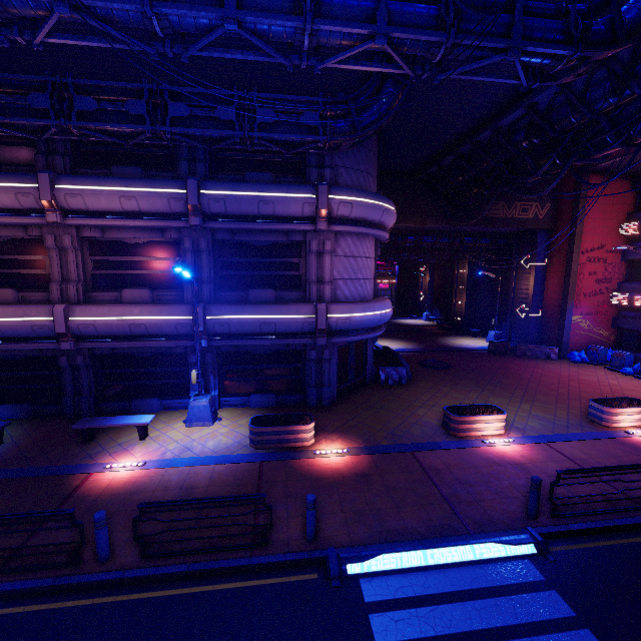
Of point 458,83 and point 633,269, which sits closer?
point 458,83

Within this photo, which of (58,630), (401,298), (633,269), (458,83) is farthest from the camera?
(401,298)

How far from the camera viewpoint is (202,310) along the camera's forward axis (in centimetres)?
1242

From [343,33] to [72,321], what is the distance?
1262 cm

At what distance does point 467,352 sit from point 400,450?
53.9 ft

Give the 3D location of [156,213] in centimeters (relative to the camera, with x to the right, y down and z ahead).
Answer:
(-624, -407, 1222)

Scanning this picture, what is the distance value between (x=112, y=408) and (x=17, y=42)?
12.7 m

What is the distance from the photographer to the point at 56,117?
9133mm

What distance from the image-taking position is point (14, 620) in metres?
5.72

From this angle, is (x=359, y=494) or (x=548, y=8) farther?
(x=359, y=494)

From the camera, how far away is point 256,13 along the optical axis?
5.17m

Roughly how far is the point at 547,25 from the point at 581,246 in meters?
20.9

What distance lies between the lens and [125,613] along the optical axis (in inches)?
230

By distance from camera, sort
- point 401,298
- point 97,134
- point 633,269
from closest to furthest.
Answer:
1. point 97,134
2. point 633,269
3. point 401,298

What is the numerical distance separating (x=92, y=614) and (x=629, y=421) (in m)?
17.7

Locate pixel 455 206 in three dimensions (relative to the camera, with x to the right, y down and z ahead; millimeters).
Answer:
(9306, -7853, 22141)

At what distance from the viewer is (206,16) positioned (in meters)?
5.15

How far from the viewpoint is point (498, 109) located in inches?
521

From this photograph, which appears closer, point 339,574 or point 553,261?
point 339,574

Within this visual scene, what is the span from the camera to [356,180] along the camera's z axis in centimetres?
1388

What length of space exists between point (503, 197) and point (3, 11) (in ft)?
83.3

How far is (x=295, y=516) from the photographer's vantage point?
313 inches

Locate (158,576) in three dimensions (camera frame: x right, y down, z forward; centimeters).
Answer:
(-325, 514, 643)
